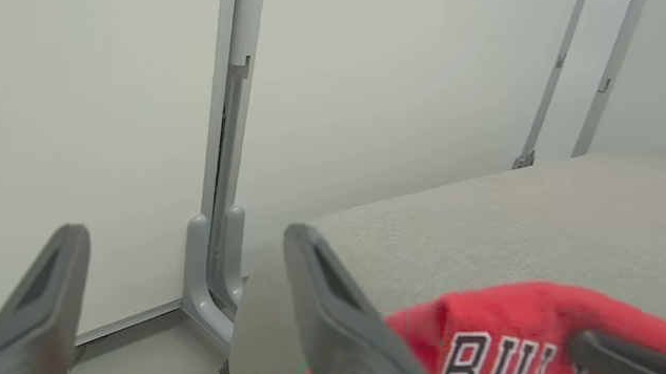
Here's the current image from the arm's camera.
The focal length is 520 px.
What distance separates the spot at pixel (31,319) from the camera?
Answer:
2.8 inches
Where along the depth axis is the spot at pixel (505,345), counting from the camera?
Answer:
6.2 inches
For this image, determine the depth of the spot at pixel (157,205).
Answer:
30.1 inches
